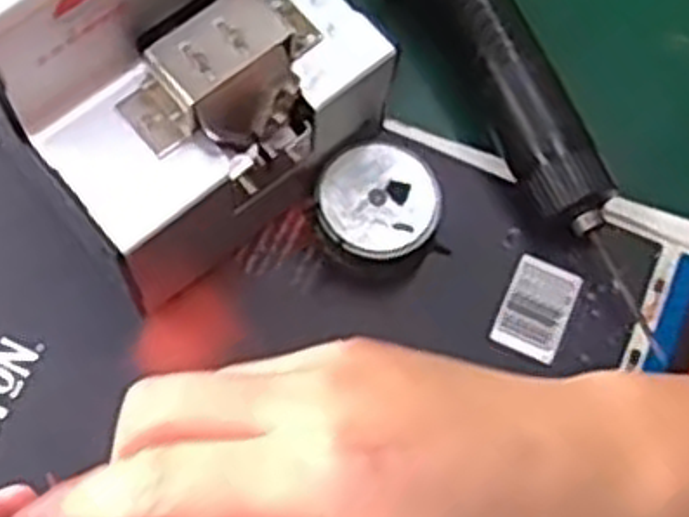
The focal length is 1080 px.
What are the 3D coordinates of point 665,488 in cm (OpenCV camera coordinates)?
(8.7, 6.2, 29.9)

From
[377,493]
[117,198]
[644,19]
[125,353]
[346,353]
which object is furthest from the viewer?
[644,19]

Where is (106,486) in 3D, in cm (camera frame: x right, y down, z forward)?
(-6.2, 5.9, 28.3)

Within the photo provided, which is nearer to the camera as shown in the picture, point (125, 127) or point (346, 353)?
point (346, 353)

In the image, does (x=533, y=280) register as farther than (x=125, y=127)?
Yes

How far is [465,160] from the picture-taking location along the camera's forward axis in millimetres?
454

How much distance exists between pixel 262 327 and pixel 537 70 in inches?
5.98

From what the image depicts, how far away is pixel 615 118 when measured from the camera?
0.536 m

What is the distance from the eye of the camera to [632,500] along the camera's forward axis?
0.297 metres

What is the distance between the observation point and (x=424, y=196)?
418 millimetres

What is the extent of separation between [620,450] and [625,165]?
0.266m

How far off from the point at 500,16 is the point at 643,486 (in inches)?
8.55

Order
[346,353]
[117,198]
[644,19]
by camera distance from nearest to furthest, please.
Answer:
[346,353]
[117,198]
[644,19]

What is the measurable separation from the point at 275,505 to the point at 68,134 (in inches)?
6.25

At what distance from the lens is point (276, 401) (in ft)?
0.951

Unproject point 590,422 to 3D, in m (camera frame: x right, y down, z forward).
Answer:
(0.070, 0.046, 0.311)

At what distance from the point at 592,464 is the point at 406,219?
0.472ft

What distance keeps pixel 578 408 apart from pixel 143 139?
0.167 metres

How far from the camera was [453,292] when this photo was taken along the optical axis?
1.435 ft

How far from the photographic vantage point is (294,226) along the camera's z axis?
442 millimetres

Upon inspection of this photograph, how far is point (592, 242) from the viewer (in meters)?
0.432

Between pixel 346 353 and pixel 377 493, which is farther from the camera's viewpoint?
pixel 346 353

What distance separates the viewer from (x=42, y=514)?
288 mm
